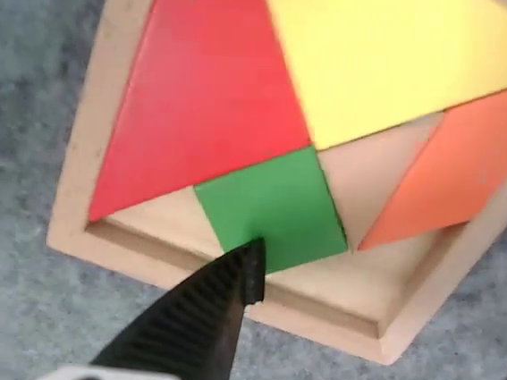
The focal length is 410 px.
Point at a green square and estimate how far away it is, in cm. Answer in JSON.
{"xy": [273, 206], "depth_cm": 12.0}
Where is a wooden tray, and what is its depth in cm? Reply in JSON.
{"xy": [81, 229], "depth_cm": 12.3}
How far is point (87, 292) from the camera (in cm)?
14.1
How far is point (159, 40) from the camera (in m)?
0.103
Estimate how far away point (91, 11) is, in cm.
10.6
